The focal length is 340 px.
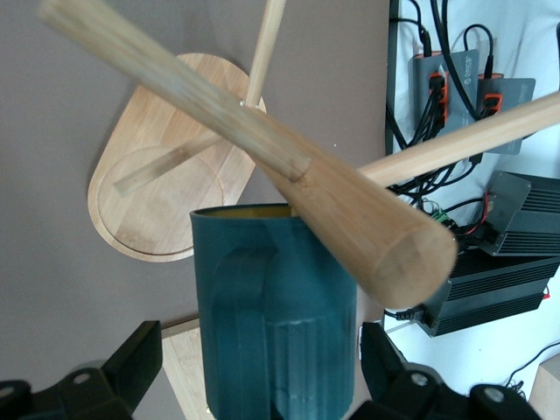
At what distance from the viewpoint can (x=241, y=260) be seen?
11.9cm

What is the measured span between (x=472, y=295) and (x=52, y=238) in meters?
0.575

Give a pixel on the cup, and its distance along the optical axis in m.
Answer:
[271,324], 0.118 m

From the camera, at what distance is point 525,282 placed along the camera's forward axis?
56.6 cm

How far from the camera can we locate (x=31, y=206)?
31.1 cm

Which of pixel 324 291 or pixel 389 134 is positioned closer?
pixel 324 291

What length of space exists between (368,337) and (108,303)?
339 millimetres

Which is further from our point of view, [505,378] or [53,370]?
[505,378]

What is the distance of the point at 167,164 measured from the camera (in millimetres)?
205

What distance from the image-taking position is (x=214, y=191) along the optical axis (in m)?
0.354

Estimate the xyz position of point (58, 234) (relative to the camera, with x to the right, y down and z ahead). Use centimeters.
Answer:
(-22.0, 2.1, 33.0)

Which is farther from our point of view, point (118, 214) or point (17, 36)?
point (118, 214)

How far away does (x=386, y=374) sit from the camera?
0.115 metres

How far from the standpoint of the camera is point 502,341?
2.486 ft

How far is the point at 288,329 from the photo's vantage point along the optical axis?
0.120 metres

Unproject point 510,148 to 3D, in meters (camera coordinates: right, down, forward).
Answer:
(0.284, -0.082, 0.420)
